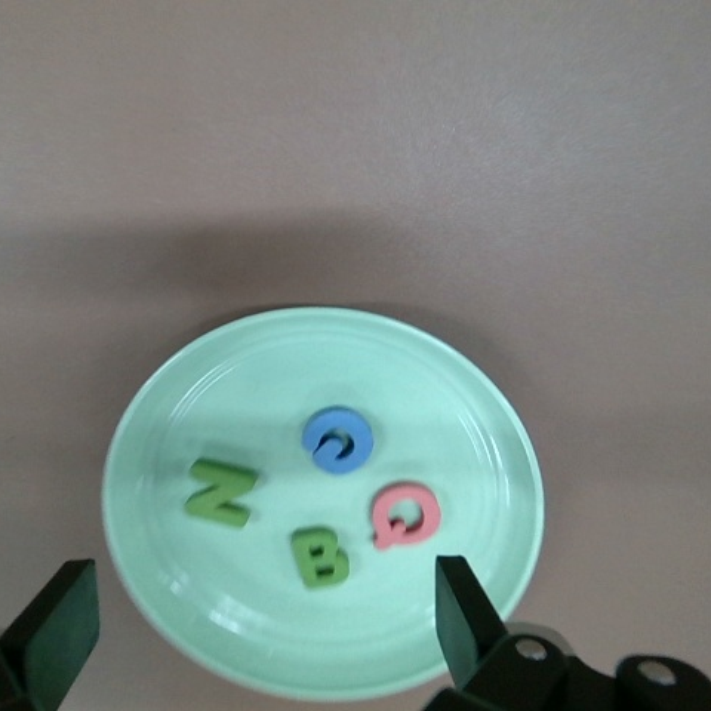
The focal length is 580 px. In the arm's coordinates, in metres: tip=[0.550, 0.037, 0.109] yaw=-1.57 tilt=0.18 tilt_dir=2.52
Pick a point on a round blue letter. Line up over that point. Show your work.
Round blue letter: pixel (336, 439)
Spot straight below the gripper: (301, 428)
Offset right in the image ≈ 0.017 m
Offset up in the image ≈ -0.005 m
Image right, in the arm's axes = (cos(yaw), sin(yaw)) = (cos(-1.57), sin(-1.57)) = (0.001, -1.000)
Image up, in the arm's axes = (-sin(yaw), cos(yaw)) = (1.000, 0.001)
Move = offset right × image right + offset up × image up = 0.017 × (0.001, -1.000) + (-0.005) × (1.000, 0.001) = (-0.005, -0.017) m
Target = tip + move = (0.550, 0.037) + (-0.005, -0.017) = (0.545, 0.020) m
Distance to move = √((-0.005)² + (-0.017)²) = 0.018 m
Already lined up (within 0.02 m)? 0.018 < 0.02, so yes
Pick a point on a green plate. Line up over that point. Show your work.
Green plate: pixel (479, 445)
Spot straight below the gripper: (301, 428)
Offset right in the image ≈ 0.082 m
Offset up in the image ≈ -0.008 m
Image right, in the arm's axes = (cos(yaw), sin(yaw)) = (cos(-1.57), sin(-1.57)) = (0.001, -1.000)
Image up, in the arm's axes = (-sin(yaw), cos(yaw)) = (1.000, 0.001)
Move = offset right × image right + offset up × image up = 0.082 × (0.001, -1.000) + (-0.008) × (1.000, 0.001) = (-0.008, -0.082) m
Target = tip + move = (0.550, 0.037) + (-0.008, -0.082) = (0.542, -0.045) m
Distance to move = √((-0.008)² + (-0.082)²) = 0.082 m
Already lined up (within 0.02 m)? 0.082 ≥ 0.02, so no
